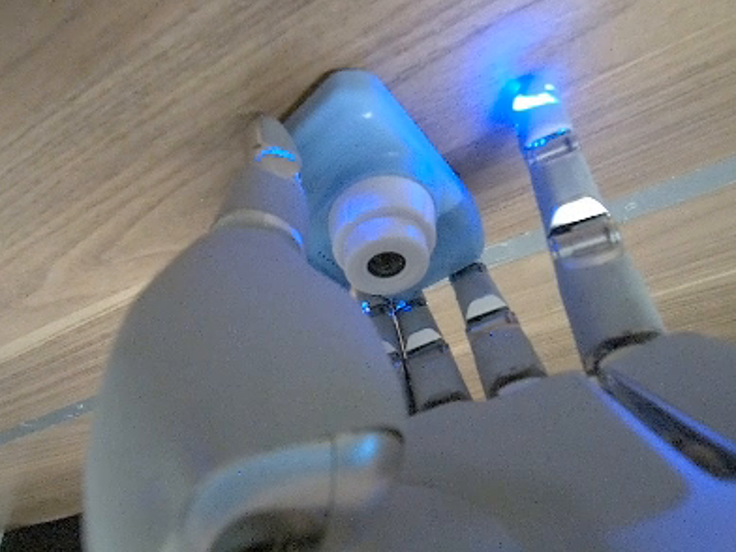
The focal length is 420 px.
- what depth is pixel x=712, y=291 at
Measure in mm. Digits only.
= 289
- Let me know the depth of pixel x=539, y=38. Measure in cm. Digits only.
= 14.1
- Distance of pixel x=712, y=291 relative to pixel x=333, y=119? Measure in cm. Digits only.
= 28.7
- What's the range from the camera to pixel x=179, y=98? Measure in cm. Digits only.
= 13.5
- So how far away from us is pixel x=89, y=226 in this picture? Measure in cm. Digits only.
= 16.9
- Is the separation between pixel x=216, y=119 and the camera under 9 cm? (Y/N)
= N.
